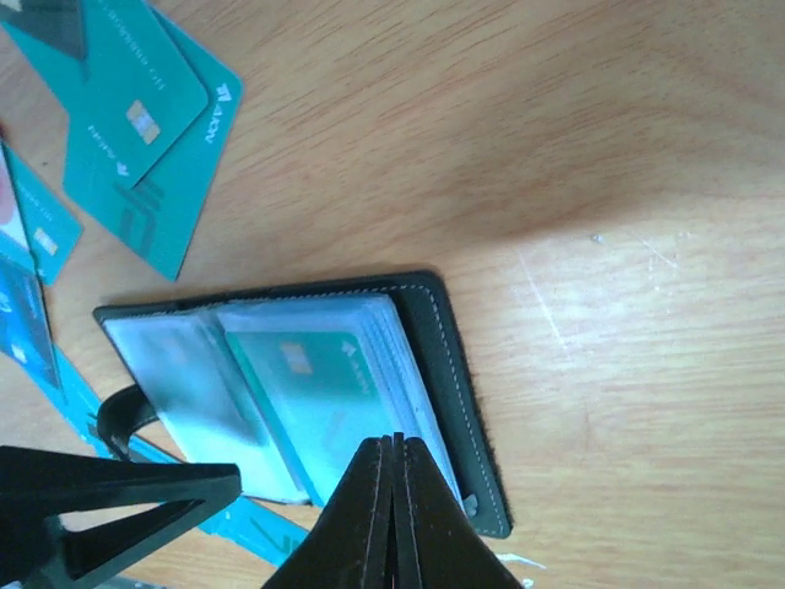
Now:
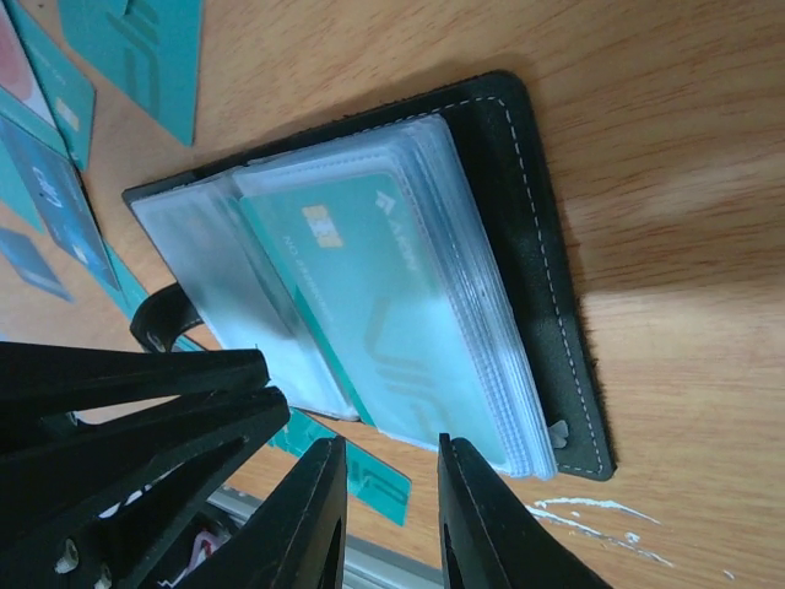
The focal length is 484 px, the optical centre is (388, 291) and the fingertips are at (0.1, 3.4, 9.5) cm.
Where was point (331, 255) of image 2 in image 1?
[301, 379]
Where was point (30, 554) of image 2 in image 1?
out of view
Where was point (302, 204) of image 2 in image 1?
[281, 341]
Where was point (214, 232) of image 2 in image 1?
[189, 352]
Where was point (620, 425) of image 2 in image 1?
[512, 495]
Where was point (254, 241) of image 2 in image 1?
[231, 362]
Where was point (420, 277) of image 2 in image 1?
[371, 399]
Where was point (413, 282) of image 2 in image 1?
[365, 402]
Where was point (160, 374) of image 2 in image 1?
[147, 482]
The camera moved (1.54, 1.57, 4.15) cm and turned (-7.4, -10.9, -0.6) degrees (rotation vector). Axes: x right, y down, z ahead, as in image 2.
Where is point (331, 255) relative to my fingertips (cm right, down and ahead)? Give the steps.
Same point in image 1: (301, 379)
Lens distortion: small
Without the rotation = (301, 379) rotated by (7.4, 10.9, 0.6) degrees = (394, 314)
Parallax in x = 394 - 331 = 63 px
Pixels from centre = 394 - 388 = 6 px
Depth = (focal length * move right - pixels from centre * move ahead) / parallax = (484 * 1.54 - 6 * 4.15) / 63 = (745.36 - 24.9) / 63 = 720.46 / 63 = 11.4 cm
Right of the camera = (x - centre x) * depth / focal length = (331 - 388) * 11.4 / 484 = -1.3 cm
Down from the camera = (y - centre y) * depth / focal length = (255 - 291) * 11.4 / 484 = -0.8 cm
Offset = (right, down, depth) - fingertips = (-1.3, -0.8, 11.4) - (0.1, 3.4, 9.5) = (-1.4, -4.2, 1.9) cm
Between the fingers? no
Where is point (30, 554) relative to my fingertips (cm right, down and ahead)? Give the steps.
Same point in image 1: out of view, so can't triangulate
Depth by eye ≈ 9.7 cm
Right of the camera = (x - centre x) * depth / focal length = (30 - 388) * 9.7 / 484 = -7.2 cm
Down from the camera = (y - centre y) * depth / focal length = (554 - 291) * 9.7 / 484 = 5.3 cm
Offset = (right, down, depth) - fingertips = (-7.2, 5.3, 9.7) - (0.1, 3.4, 9.5) = (-7.3, 1.9, 0.2) cm
Between the fingers? no
